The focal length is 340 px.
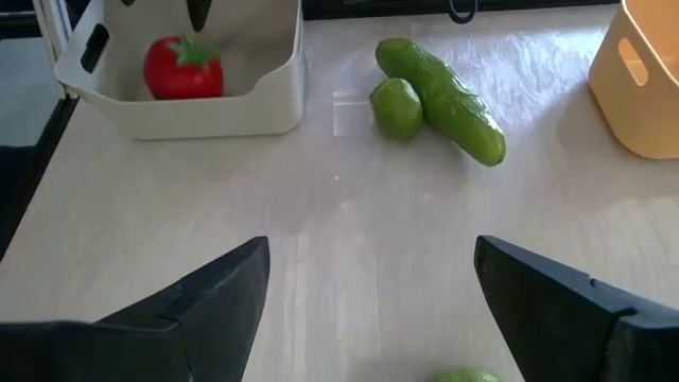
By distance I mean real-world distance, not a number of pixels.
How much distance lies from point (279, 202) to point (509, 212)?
0.638ft

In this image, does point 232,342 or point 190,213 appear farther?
point 190,213

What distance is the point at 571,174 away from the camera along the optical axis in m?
0.299

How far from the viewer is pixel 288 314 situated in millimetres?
255

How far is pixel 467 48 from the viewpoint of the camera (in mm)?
382

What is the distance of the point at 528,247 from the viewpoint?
10.63 inches

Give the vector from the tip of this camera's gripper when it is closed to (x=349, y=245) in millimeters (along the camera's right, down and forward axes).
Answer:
(-7, 25, 170)

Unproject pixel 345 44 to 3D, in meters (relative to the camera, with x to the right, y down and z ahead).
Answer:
(0.000, -0.170, 0.396)

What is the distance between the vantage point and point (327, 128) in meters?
0.337

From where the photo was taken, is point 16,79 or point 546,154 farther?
point 16,79

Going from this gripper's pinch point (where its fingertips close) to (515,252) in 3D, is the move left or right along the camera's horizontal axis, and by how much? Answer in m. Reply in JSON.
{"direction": "right", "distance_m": 0.034}

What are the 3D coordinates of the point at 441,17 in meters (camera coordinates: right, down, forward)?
(0.116, -0.209, 0.411)

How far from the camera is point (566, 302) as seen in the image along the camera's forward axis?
2.69 inches

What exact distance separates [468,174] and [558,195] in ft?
0.248

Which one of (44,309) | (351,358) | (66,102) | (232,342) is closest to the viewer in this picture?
(232,342)

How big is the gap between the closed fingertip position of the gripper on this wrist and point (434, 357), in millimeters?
167

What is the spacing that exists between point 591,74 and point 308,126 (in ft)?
0.924

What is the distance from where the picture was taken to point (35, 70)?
405 millimetres

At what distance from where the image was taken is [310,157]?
32.2 centimetres

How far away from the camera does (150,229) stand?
295 millimetres

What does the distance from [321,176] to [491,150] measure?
5.68 inches

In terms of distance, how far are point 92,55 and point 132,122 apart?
7.3 cm

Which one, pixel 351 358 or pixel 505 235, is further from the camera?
pixel 505 235

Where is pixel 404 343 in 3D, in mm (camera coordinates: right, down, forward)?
(42, 107, 242)

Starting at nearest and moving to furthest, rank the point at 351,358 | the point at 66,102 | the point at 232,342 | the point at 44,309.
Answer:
the point at 232,342 < the point at 351,358 < the point at 44,309 < the point at 66,102

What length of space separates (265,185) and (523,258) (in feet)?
0.832

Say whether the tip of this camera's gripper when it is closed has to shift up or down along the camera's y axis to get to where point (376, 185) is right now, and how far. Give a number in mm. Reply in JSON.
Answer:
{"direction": "up", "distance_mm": 24}
